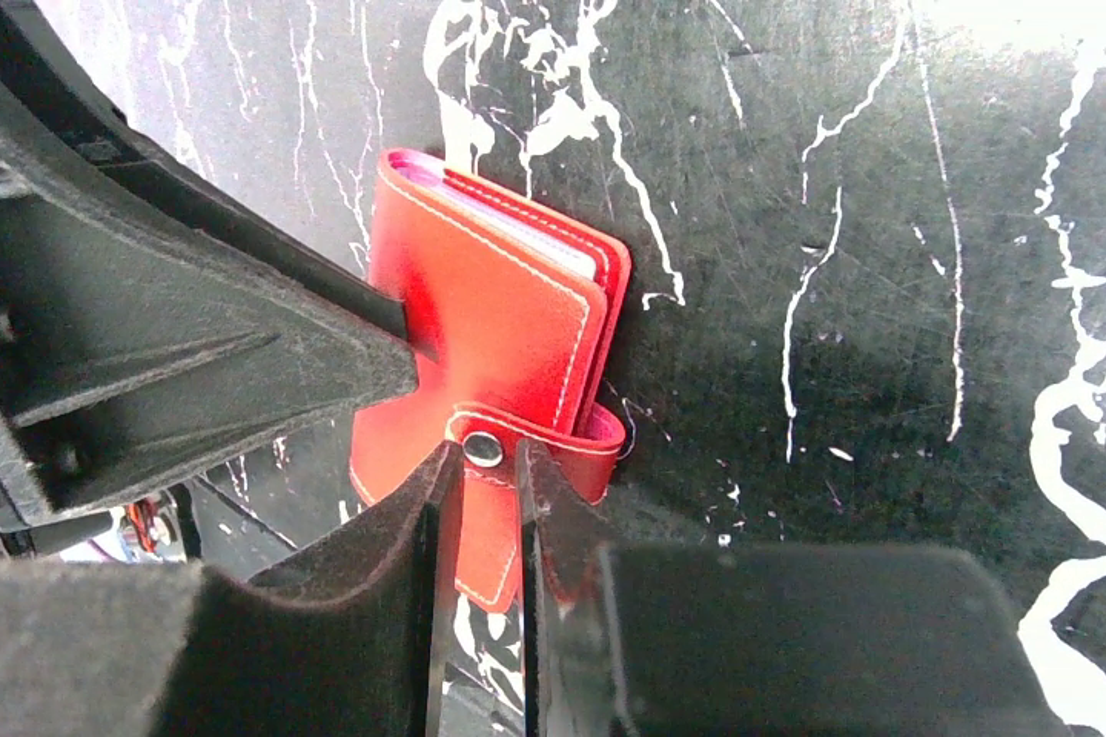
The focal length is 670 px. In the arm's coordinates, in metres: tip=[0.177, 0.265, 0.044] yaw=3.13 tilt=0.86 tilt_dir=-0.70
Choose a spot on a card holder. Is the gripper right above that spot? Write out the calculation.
Card holder: pixel (503, 275)
Where the gripper would land: (503, 444)
Error right in the picture ≈ -0.006 m
Error up in the picture ≈ 0.037 m
Picture right, in the arm's axes = (cos(yaw), sin(yaw)) = (cos(3.13), sin(3.13)) = (-1.000, 0.012)
Picture up, in the arm's axes = (-sin(yaw), cos(yaw)) = (-0.012, -1.000)
Move = error right × picture right + error up × picture up = -0.006 × (-1.000, 0.012) + 0.037 × (-0.012, -1.000) = (0.006, -0.037) m
Goal = tip + move = (0.177, 0.265) + (0.006, -0.037) = (0.183, 0.228) m
Length of the move = √(0.006² + (-0.037)²) = 0.037 m
Lined up (within 0.02 m)? 0.037 ≥ 0.02, so no
